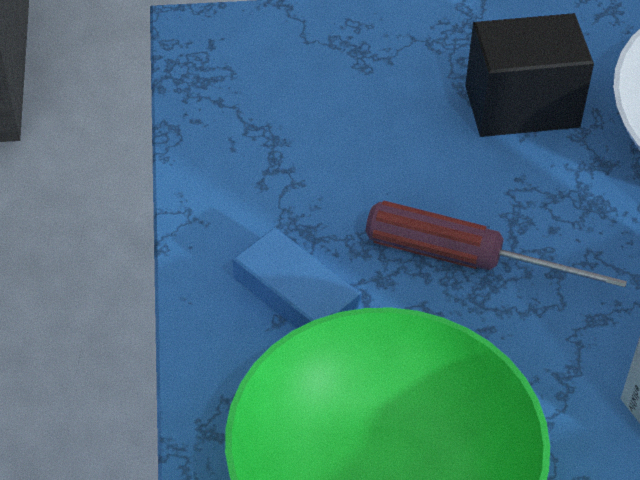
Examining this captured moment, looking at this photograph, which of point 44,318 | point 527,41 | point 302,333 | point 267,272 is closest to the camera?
point 302,333

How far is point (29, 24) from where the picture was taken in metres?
2.277

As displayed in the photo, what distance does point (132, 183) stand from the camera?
6.772ft

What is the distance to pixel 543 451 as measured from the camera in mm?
637

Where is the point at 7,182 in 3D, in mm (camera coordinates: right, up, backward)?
(-449, 83, -2063)

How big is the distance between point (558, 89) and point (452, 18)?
114mm

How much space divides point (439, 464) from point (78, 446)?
117.3 centimetres

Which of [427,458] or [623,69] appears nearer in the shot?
[427,458]

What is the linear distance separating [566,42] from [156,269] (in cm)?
25.7

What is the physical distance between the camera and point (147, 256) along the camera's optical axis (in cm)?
197.8

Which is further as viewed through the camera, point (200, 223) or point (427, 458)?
point (200, 223)

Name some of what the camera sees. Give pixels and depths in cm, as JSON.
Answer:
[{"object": "screwdriver", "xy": [451, 240], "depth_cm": 74.4}]

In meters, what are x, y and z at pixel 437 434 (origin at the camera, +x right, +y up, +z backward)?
(0.056, -0.093, -0.686)

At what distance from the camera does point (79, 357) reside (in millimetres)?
1869

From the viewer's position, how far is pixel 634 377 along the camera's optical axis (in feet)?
2.239

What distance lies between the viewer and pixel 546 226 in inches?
30.55

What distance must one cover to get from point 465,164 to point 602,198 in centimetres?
7.8

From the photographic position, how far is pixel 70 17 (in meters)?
2.289
